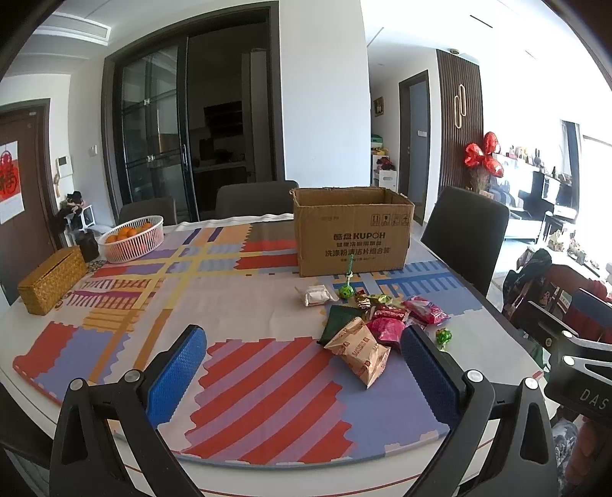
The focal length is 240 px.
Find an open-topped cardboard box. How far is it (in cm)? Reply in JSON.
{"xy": [352, 233], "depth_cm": 43.2}
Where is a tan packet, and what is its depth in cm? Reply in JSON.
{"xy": [360, 350], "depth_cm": 25.6}
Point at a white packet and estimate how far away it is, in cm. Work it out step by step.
Location: (316, 295)
Edge pixels: (300, 296), (335, 293)
Apparent size = sqrt((335 - 300)**2 + (296 - 293)**2) = 35 px
Real size ~ 6.1 cm
Distance from the camera = focal length * real size / apparent size = 240 * 6.1 / 35 = 41.8 cm
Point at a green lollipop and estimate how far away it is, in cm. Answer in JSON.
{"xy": [346, 289], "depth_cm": 39.9}
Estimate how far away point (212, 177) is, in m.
3.273
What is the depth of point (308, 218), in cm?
41.3
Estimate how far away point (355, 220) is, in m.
0.417
